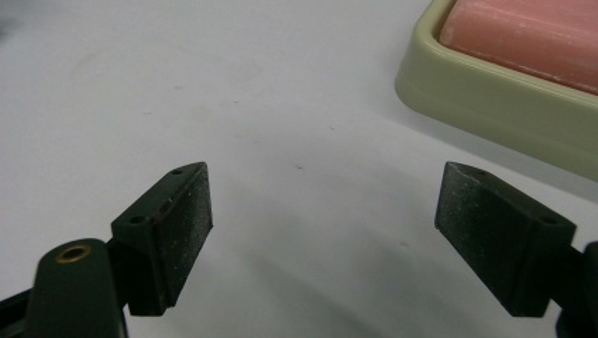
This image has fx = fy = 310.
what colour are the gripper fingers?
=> Black
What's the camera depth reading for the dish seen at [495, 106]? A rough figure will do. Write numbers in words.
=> Thirteen centimetres
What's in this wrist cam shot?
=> Two dark gripper fingers are open over a white surface, with a pink bar of soap in a pale green dish at the top right.
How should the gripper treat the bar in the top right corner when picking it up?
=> Grip gently, it may slip
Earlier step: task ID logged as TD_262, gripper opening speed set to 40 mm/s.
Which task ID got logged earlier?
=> The logged task ID was TD_262.
